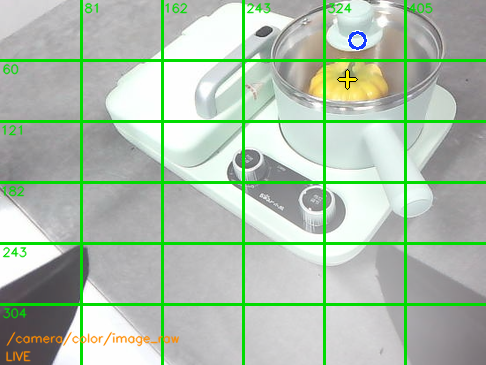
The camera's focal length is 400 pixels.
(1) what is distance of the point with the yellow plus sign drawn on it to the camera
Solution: 40.9cm
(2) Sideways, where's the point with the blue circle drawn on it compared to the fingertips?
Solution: 11.0cm to the right
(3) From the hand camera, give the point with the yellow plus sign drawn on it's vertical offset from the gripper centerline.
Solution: 0.2cm up
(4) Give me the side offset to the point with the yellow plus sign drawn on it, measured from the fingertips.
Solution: 11.9cm to the right
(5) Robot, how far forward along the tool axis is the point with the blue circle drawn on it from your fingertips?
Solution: 26.3cm
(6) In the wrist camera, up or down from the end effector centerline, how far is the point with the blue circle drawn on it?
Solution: 4.4cm up
